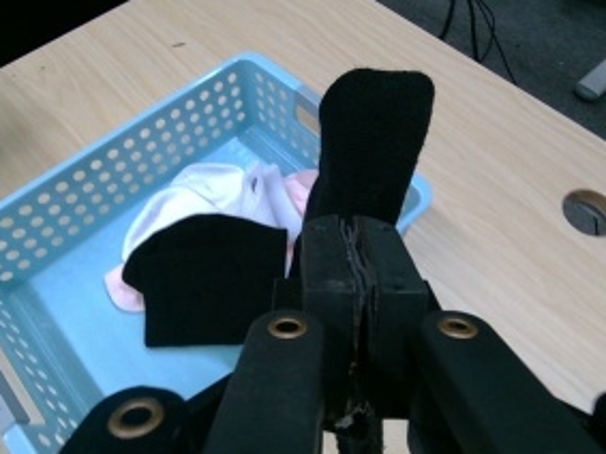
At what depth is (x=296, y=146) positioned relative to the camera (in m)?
0.425

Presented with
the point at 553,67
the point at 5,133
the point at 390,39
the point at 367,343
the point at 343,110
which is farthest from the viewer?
the point at 553,67

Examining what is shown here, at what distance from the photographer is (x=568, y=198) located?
1.391ft

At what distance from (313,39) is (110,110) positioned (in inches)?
9.29

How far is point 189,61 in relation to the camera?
515 millimetres

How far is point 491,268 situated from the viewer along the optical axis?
0.386 meters

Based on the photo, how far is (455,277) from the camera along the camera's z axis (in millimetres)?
383

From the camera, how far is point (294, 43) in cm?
52.5

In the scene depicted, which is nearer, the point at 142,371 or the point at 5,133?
the point at 142,371

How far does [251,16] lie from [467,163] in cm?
31.1

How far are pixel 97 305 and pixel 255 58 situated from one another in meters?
0.242

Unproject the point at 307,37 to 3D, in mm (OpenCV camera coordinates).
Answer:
(5, -217, 530)

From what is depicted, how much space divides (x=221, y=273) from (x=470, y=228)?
21.7cm

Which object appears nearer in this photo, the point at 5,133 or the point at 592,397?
the point at 592,397

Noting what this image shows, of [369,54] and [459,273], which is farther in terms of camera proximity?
[369,54]

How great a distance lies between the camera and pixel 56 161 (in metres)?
0.450

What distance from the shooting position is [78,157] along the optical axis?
347 millimetres

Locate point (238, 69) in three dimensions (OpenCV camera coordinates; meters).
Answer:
(-0.055, -0.136, 0.401)

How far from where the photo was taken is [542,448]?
0.049 metres

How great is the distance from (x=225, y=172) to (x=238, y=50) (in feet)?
0.589

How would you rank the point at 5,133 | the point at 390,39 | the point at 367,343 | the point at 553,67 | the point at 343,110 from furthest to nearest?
the point at 553,67 → the point at 390,39 → the point at 5,133 → the point at 343,110 → the point at 367,343

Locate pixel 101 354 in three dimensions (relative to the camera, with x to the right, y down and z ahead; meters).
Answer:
(-0.153, 0.097, 0.356)

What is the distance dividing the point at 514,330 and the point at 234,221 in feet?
0.763
